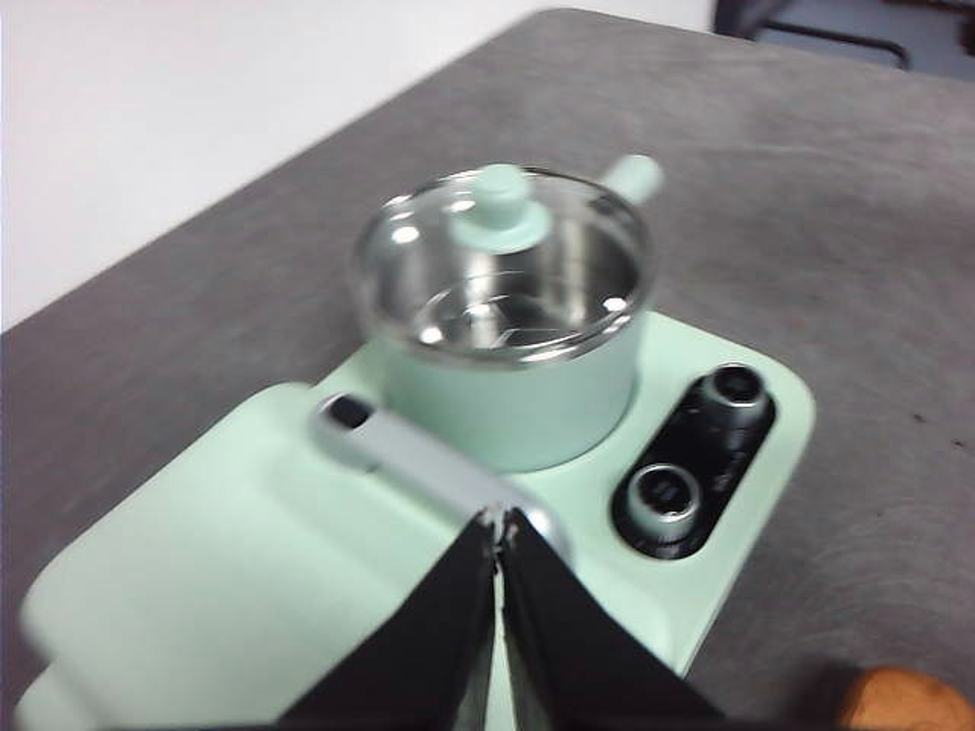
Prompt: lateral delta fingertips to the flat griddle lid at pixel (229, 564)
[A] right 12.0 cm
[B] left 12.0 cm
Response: [B]

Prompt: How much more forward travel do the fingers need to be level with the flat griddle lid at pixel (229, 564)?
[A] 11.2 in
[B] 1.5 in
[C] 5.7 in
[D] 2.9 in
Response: [C]

